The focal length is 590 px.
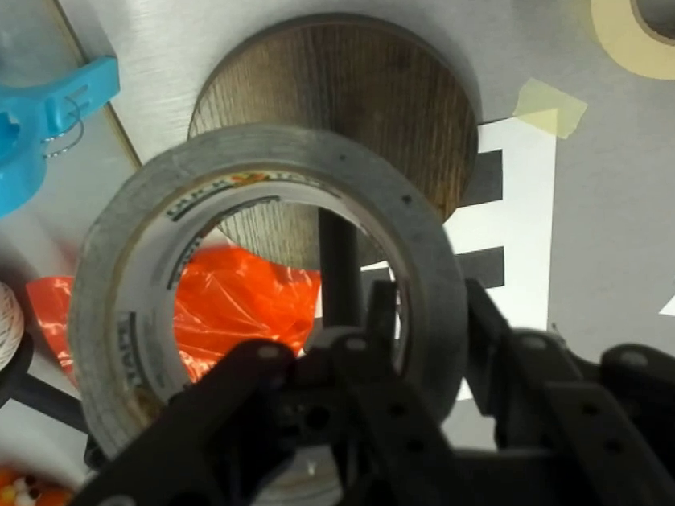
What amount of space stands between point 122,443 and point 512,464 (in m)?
0.101

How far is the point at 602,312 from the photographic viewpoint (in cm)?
47.2

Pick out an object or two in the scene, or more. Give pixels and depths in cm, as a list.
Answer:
- grey tape (308, 144): 14.7 cm

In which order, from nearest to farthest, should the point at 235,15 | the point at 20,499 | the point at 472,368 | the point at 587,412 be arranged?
the point at 587,412
the point at 472,368
the point at 235,15
the point at 20,499

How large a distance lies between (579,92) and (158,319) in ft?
0.911

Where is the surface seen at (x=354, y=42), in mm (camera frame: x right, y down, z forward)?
(8, -108, 301)

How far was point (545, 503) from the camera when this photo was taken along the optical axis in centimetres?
8.8

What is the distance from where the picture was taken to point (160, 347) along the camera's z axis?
0.174m

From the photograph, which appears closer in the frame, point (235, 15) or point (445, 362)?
point (445, 362)

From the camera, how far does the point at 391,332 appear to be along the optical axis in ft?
0.448

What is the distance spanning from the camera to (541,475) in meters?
0.093

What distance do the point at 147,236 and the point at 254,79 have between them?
0.184m

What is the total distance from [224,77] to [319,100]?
2.06 inches

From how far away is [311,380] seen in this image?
0.116m

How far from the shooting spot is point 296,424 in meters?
0.116

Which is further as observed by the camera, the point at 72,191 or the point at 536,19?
the point at 72,191

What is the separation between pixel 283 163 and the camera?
14.6cm

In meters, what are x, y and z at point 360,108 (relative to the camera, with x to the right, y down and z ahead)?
(0.013, -0.080, 0.327)
